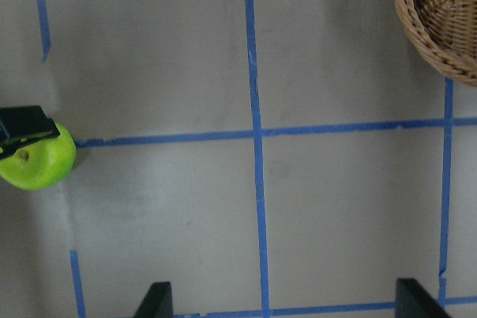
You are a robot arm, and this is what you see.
If I wanted my jaws lined up with the green apple, how far would I slide sideways? Roughly is fine. -> 0.24 meters left
How far should I advance the hand so its fingertips are level with the green apple? Roughly is fine. -> 0.23 meters
